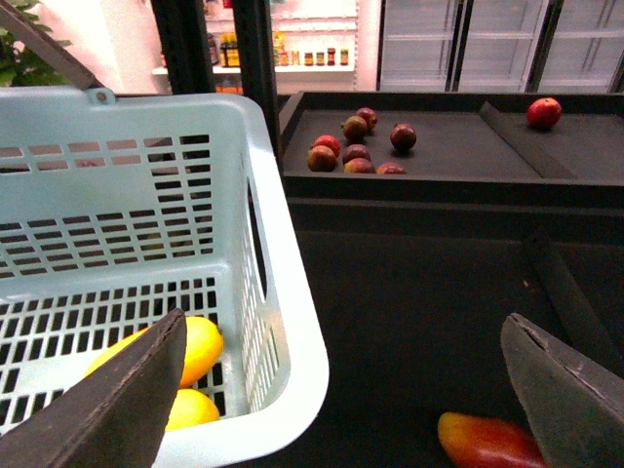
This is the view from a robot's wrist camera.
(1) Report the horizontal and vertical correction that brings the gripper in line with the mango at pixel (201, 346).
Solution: left 4.0 in and down 6.6 in
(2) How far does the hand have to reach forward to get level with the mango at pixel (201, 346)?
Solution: 6.2 in
